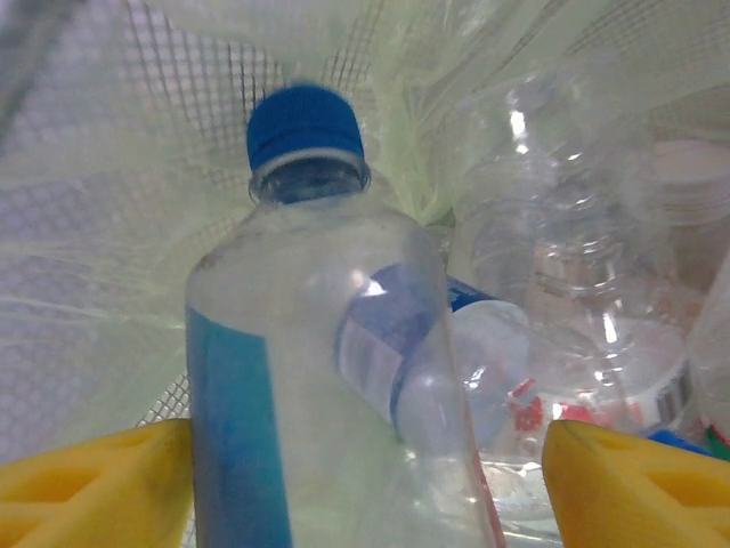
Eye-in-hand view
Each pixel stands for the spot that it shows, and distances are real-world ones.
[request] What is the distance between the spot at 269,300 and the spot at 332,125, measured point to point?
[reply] 4.5cm
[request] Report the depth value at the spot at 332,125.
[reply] 10.2cm
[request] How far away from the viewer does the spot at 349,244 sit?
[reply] 8.6cm
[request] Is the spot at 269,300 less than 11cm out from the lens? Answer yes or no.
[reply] yes
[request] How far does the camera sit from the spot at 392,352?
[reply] 8.1cm
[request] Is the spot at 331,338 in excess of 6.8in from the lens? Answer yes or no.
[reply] no
